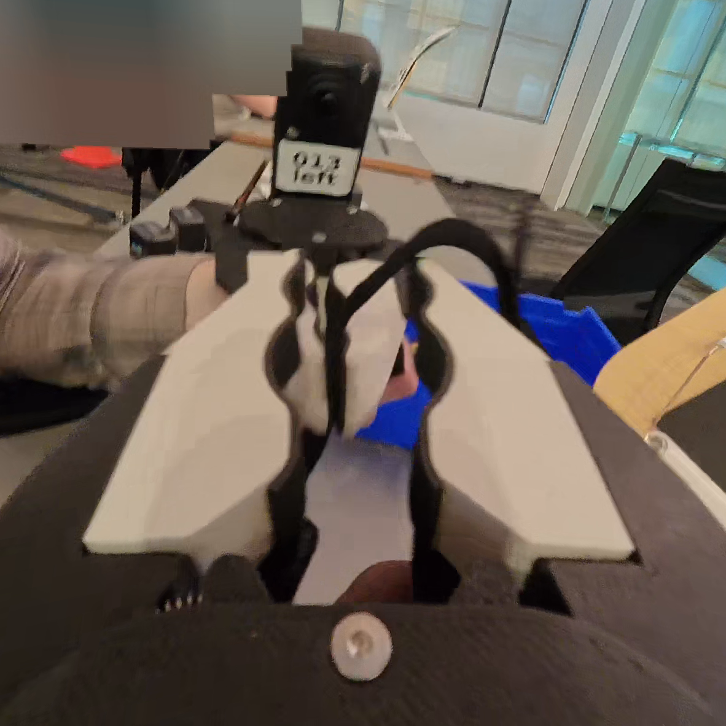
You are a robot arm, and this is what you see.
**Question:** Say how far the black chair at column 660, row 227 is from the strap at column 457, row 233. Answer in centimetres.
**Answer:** ~118.5 centimetres

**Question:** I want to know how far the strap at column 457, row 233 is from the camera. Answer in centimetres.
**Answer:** ~13.9 centimetres

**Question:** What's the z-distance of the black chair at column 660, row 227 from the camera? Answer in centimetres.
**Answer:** ~109.7 centimetres

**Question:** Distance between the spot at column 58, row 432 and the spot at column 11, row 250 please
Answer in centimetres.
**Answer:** ~14.8 centimetres

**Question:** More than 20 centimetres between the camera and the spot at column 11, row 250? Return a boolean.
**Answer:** true

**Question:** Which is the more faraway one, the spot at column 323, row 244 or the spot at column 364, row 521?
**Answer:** the spot at column 364, row 521

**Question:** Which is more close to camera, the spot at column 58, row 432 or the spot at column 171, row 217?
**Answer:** the spot at column 58, row 432

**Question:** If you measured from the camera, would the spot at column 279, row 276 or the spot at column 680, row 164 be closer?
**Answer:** the spot at column 279, row 276

